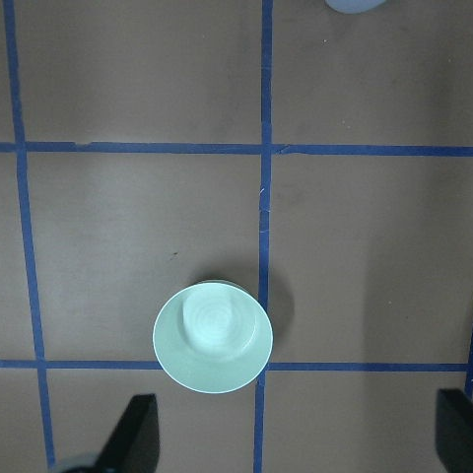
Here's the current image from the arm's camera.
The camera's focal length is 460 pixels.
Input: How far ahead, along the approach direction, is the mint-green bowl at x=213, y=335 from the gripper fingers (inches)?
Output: To be level with the mint-green bowl at x=213, y=335, the gripper must still advance 13.1 inches.
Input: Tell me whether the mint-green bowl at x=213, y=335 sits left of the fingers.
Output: Yes
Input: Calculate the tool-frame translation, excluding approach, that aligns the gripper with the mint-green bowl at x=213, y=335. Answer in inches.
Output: The alignment correction needed for the mint-green bowl at x=213, y=335 in the gripper's frame is 2.5 inches to the left and 3.5 inches down.
